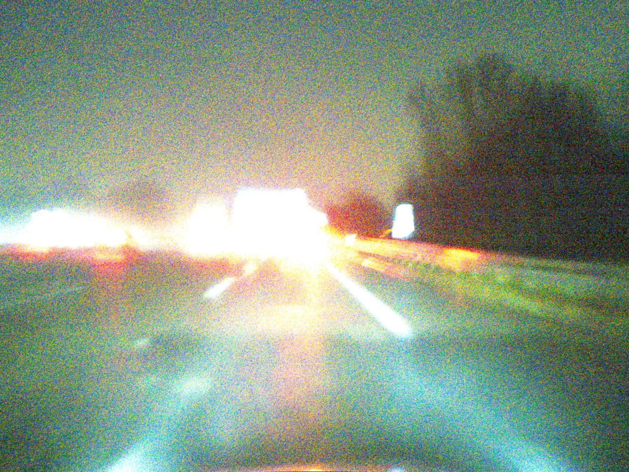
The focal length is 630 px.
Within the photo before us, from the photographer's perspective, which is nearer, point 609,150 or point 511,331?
point 511,331

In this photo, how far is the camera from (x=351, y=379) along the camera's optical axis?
273 inches

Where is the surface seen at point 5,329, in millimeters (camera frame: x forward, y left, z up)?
(9950, 4852, -1391)

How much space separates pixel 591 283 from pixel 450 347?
207 inches

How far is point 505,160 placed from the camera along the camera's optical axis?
25.4 meters

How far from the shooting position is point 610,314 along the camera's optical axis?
34.3 feet

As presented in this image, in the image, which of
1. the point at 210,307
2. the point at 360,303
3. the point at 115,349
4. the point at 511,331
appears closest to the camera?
the point at 115,349

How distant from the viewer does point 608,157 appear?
20.3 meters

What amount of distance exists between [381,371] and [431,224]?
106ft

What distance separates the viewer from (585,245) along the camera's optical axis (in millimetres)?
22188

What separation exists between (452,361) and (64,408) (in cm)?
437

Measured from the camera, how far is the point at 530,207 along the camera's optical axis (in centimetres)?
2432

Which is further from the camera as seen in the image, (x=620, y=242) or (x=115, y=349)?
(x=620, y=242)

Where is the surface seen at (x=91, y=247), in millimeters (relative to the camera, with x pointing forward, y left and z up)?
(40040, 14085, -697)

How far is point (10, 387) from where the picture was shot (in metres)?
6.36

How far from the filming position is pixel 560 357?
811 cm

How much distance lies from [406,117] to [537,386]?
3314cm

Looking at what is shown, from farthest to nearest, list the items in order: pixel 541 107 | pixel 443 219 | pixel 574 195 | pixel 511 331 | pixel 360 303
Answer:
pixel 443 219 > pixel 541 107 > pixel 574 195 > pixel 360 303 > pixel 511 331

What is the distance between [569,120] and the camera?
2293 cm

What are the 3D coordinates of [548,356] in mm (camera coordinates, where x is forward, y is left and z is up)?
(8171, -3006, -1476)

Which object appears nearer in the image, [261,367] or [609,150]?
[261,367]

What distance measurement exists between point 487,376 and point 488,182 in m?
23.6

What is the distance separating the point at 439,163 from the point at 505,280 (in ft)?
71.5
